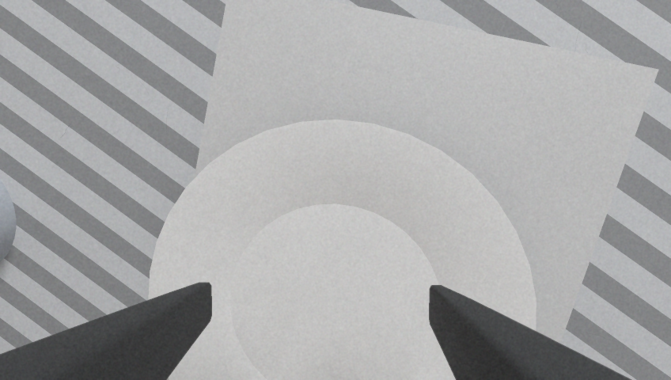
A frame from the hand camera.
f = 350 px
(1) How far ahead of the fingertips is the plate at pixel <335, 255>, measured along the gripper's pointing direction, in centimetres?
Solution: 8.8
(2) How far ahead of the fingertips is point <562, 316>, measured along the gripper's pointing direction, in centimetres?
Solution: 8.2
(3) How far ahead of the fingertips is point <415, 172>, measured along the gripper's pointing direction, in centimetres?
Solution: 7.2
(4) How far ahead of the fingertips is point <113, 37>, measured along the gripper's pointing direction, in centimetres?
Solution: 9.7
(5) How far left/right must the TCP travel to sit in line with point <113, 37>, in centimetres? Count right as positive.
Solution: -14.6
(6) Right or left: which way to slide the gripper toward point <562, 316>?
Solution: right
